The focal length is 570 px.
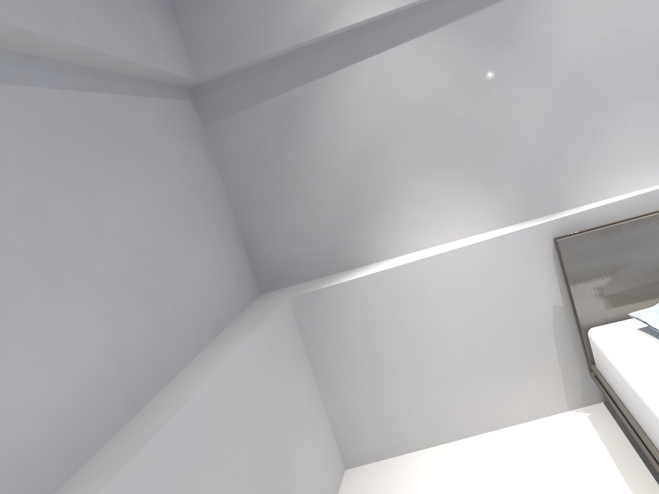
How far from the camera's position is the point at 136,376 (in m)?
1.75

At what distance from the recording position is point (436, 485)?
96.1 inches

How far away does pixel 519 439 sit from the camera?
2.58m

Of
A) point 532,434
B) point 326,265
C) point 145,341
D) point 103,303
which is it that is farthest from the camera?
point 326,265

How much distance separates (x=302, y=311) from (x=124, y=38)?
4.48ft

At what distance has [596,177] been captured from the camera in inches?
103

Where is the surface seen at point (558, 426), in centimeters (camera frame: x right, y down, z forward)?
(104, 81, 258)

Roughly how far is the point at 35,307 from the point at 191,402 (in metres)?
0.52

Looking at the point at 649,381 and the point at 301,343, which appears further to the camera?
the point at 301,343

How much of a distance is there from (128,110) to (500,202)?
1.69m

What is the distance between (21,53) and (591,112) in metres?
2.26

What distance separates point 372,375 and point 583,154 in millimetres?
1406

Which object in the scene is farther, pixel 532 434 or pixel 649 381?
pixel 532 434

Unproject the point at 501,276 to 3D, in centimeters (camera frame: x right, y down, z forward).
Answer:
(78, 13, 260)

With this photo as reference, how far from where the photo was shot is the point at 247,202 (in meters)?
2.90

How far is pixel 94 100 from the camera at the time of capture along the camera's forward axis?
6.39ft

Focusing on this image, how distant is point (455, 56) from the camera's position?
2.61 m

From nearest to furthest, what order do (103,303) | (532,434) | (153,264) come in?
(103,303) → (153,264) → (532,434)

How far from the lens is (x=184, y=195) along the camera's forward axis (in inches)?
95.4

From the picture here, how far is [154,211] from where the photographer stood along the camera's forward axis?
214cm

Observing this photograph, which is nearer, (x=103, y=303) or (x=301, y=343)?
(x=103, y=303)

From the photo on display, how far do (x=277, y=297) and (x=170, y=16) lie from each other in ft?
4.56

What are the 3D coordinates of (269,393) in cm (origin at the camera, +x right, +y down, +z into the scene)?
(-23, 57, 220)
